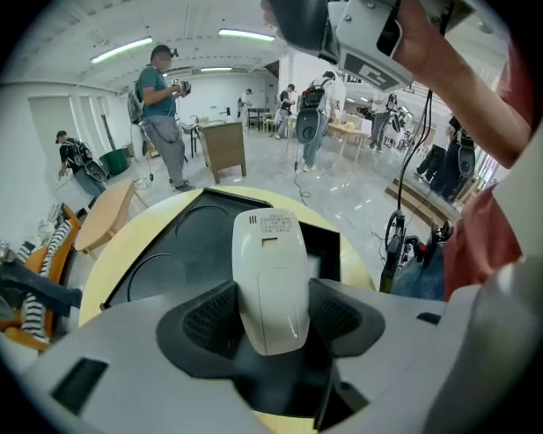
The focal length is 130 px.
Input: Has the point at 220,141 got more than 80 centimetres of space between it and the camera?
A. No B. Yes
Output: B. Yes
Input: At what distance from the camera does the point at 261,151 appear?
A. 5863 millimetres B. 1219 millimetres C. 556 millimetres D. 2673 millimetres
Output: D. 2673 millimetres
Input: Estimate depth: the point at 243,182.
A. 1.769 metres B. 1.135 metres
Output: A. 1.769 metres
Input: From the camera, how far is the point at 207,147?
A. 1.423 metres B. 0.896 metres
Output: A. 1.423 metres
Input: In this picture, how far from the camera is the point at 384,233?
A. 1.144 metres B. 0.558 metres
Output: A. 1.144 metres
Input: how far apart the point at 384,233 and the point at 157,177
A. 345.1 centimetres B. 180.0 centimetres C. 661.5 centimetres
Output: A. 345.1 centimetres
